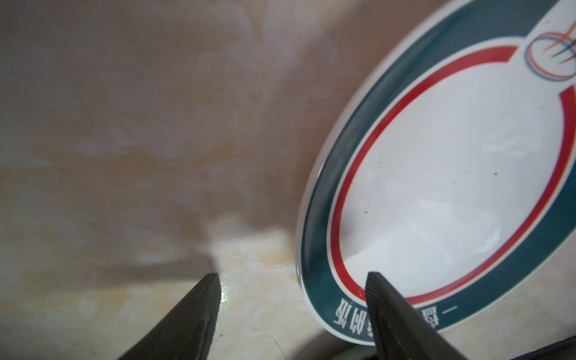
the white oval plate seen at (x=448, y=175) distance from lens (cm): 10
